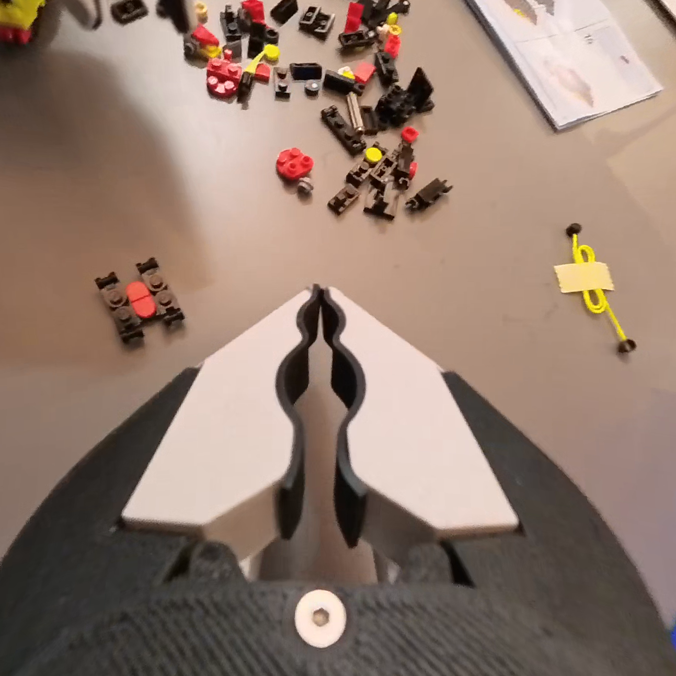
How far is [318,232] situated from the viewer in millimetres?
198

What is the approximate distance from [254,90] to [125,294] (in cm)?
12.6

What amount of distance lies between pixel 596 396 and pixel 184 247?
0.680ft

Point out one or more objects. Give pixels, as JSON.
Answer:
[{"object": "yellow cord", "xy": [595, 286]}]

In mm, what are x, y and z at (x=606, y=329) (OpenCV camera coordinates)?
(139, -5, 225)

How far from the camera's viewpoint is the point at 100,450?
0.244 ft

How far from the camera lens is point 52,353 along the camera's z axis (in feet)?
0.510

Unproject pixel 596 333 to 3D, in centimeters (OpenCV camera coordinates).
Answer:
(13.3, -0.3, 22.3)

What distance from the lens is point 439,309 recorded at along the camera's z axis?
0.203m

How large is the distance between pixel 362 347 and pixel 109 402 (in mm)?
109

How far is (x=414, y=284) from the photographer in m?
0.204

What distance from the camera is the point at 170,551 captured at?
0.060 metres

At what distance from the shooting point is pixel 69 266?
165mm

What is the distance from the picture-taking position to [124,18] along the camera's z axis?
198 mm

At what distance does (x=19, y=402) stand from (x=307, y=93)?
19.4 centimetres
